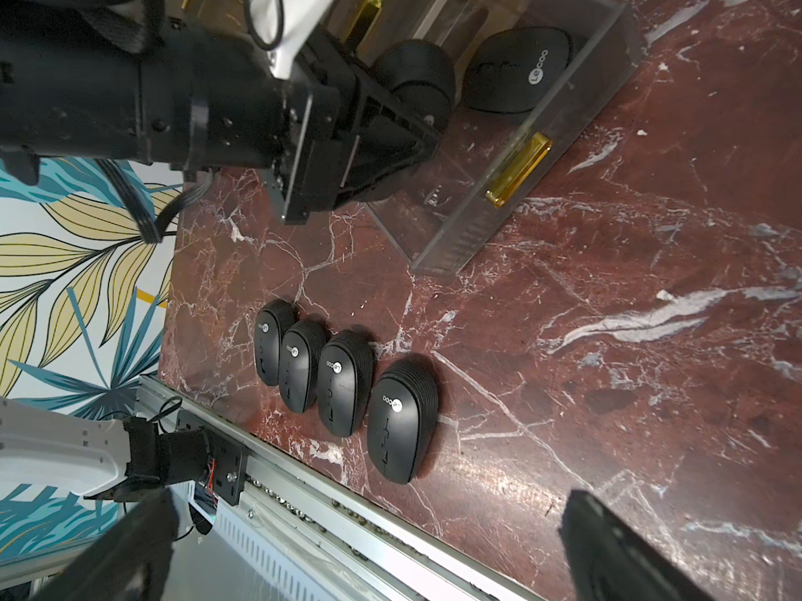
Operator: Would cropping away the right half of the photo leave the mice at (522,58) in it?
Robot: no
Operator: Splitting the photo down the middle, which half would be wrong to throw away if the mice is needed, left or right?
Robot: right
Operator: Scanning the photo from top to bottom, do you reach the mice before the mouse?
Robot: yes
